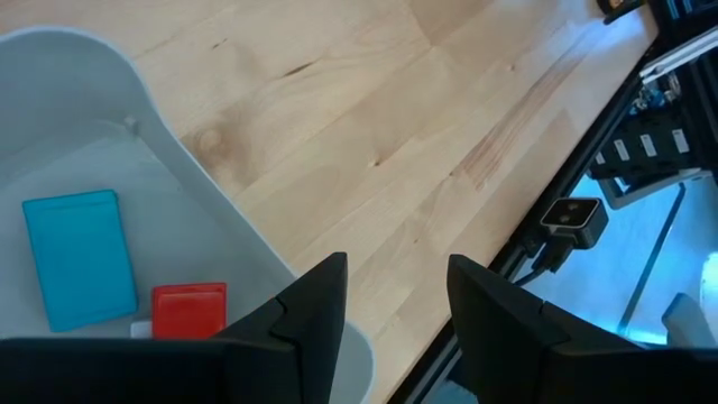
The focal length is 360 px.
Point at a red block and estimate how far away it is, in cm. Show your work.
Position in the image: (189, 311)
Edge pixels: (153, 311), (224, 311)
Apparent size = 224 − 153 = 71 px
Physical size ≈ 3.3 cm
Depth = focal length × physical size / apparent size = 360 × 3.3 / 71 = 16.7 cm
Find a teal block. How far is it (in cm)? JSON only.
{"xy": [73, 258], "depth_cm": 16.7}
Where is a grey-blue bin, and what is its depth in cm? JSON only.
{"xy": [198, 174], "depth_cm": 17.1}
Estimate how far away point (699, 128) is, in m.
0.582
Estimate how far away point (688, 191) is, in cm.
235.7
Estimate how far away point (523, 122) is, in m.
0.374
